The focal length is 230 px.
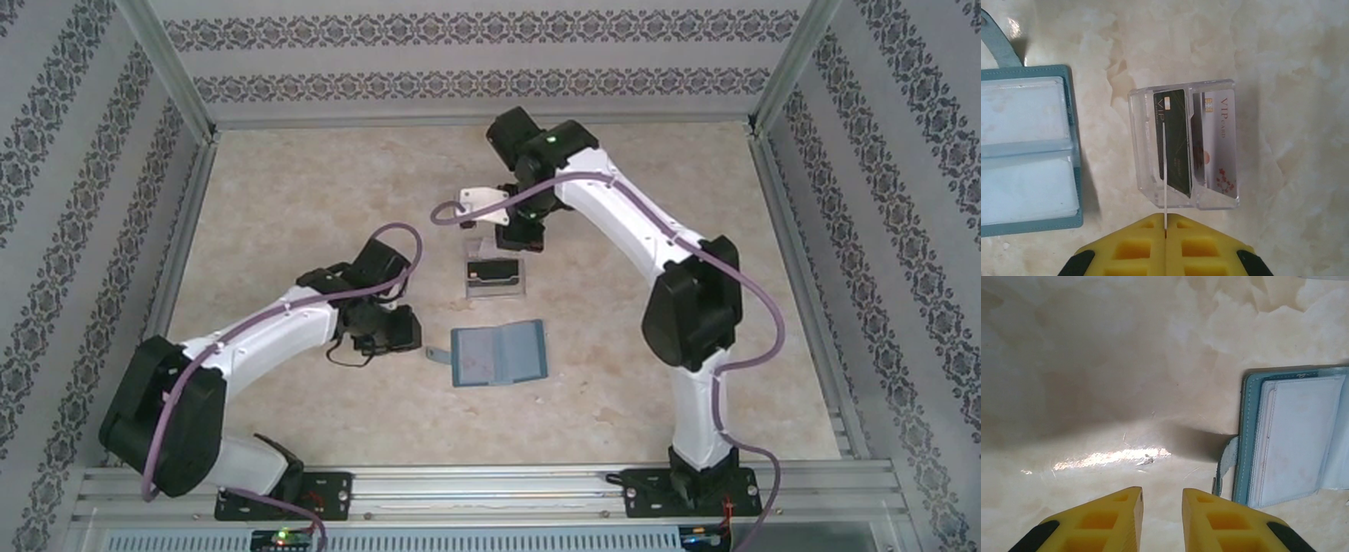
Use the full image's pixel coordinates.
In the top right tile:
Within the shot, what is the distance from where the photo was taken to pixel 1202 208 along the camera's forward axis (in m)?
0.185

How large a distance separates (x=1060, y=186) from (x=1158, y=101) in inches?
4.79

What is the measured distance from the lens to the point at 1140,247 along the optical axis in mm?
71

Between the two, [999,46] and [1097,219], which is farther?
[1097,219]

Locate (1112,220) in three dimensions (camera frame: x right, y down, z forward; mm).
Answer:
(-56, 86, 243)

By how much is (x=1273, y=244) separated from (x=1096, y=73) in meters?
0.271

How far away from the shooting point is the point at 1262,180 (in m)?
0.248

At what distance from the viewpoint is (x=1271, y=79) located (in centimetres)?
23.1

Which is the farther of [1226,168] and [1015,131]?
[1015,131]

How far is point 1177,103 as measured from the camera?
18.3 cm

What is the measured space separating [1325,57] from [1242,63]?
8.8 centimetres

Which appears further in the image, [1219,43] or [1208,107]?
[1219,43]

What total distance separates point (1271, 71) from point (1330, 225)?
19.2 centimetres

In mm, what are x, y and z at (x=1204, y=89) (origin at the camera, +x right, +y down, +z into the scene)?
(33, -42, 187)

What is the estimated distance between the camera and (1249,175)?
0.806 feet

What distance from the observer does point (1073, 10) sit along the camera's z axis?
0.680 ft

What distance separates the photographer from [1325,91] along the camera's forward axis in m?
0.236
